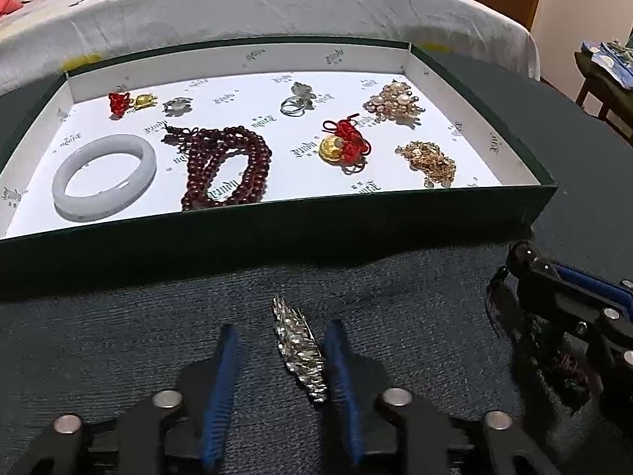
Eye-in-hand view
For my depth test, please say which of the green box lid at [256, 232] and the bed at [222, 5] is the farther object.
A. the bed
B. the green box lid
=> A
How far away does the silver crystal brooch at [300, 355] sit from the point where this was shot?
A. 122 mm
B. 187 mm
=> A
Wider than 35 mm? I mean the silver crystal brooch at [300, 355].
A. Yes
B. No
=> B
